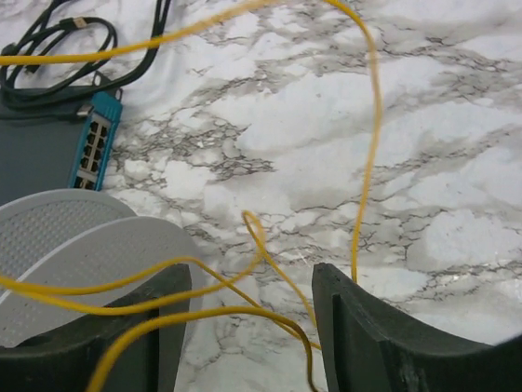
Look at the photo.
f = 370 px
Would 3 cm of travel straight ahead put the fingertips further forward than the white perforated spool @ (18, 233)? (yes/no) -> no
To bring the marble @ (249, 112) to the white perforated spool @ (18, 233), is the motion to the right or to the left in the image? -> left
In the picture, does the path from the marble @ (249, 112) to the white perforated spool @ (18, 233) go down or up? -> down
Does a 10 cm forward stroke of the gripper carry the fingertips past the marble @ (249, 112)? (yes/no) -> no
